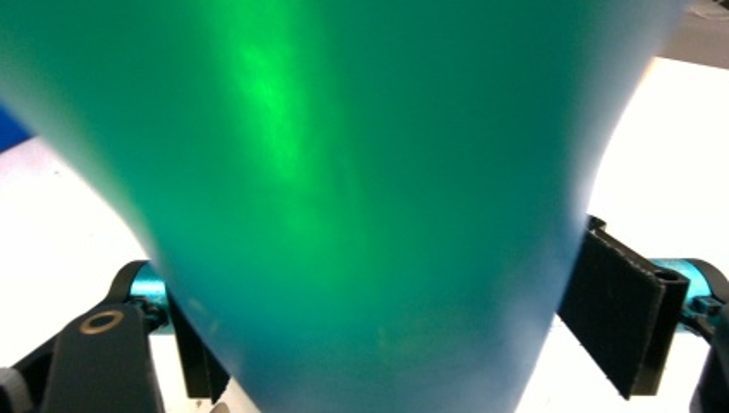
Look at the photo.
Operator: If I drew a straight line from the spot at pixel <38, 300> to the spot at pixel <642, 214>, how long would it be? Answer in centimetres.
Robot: Around 30.1 cm
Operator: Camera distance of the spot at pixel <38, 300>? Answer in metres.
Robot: Around 0.181 m
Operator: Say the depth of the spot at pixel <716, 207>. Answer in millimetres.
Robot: Around 184 mm
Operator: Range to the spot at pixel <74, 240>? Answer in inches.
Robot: Around 8.1 in
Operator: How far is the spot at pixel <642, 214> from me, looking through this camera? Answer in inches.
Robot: Around 7.3 in
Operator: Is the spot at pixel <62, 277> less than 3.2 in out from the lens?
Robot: No
